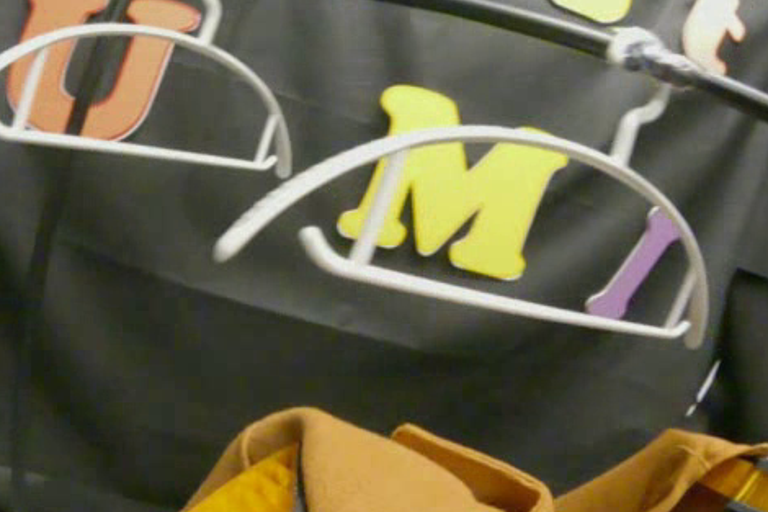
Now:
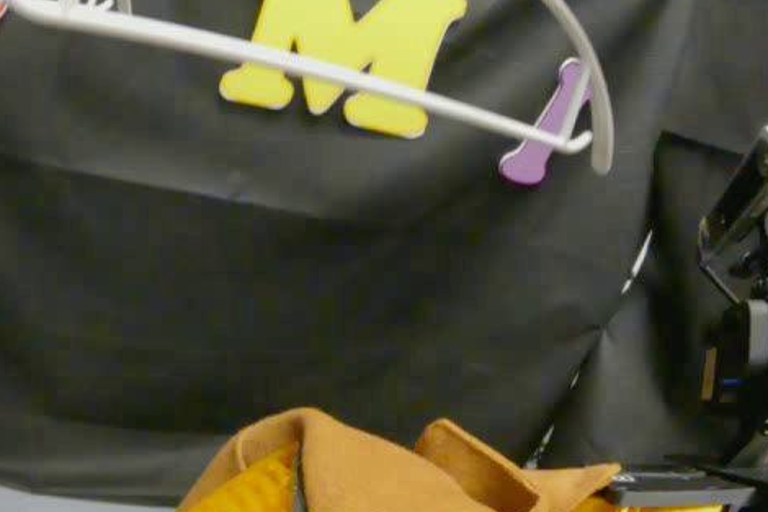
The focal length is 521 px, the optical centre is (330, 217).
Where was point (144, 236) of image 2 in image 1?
[249, 351]
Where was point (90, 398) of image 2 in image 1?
[166, 488]
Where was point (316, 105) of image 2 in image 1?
[424, 247]
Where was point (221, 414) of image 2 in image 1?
out of view
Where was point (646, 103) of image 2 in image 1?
[723, 245]
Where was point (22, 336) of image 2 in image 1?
[110, 425]
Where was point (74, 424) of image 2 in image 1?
[143, 509]
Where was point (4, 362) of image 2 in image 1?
[86, 445]
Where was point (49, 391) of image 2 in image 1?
[126, 477]
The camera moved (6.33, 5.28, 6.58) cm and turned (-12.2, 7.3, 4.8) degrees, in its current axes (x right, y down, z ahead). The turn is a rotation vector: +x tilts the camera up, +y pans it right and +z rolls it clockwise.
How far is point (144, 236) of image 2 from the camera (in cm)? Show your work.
Same point in image 1: (249, 351)
Lens distortion: too large to triangulate
Depth ≈ 77.5 cm
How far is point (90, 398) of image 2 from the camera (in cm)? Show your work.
Same point in image 1: (166, 488)
Lens distortion: too large to triangulate
Depth ≈ 86.9 cm
